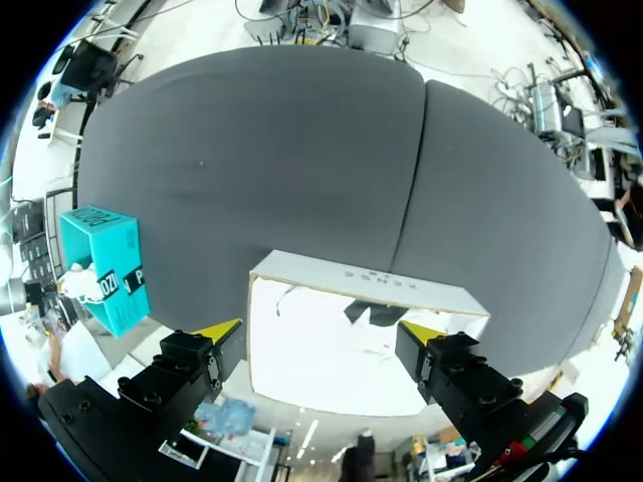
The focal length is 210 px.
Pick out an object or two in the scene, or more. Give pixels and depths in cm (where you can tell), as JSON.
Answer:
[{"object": "teal shoebox", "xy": [105, 266]}, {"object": "white shoebox", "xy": [362, 291], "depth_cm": 27.3}]

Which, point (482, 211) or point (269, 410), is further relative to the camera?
point (269, 410)

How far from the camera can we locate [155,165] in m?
0.343

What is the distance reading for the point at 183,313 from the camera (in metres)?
0.438

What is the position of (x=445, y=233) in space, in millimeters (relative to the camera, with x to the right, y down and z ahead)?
(215, -23, 325)

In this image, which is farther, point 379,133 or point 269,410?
point 269,410

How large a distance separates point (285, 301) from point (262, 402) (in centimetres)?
204.4

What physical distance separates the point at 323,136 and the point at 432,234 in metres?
0.245

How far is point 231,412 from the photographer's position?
5.061ft

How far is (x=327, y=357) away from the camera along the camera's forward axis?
0.989 feet

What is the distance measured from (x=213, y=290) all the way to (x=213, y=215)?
161mm

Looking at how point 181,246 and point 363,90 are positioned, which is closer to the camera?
point 363,90

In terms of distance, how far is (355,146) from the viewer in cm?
30.6

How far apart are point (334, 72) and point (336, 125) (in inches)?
4.18

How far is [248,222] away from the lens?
1.168 ft

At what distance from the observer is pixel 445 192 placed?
307 millimetres

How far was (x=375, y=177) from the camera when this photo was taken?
0.316 metres

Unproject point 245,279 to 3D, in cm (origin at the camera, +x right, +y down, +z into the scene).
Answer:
(-14.7, 6.4, 38.7)
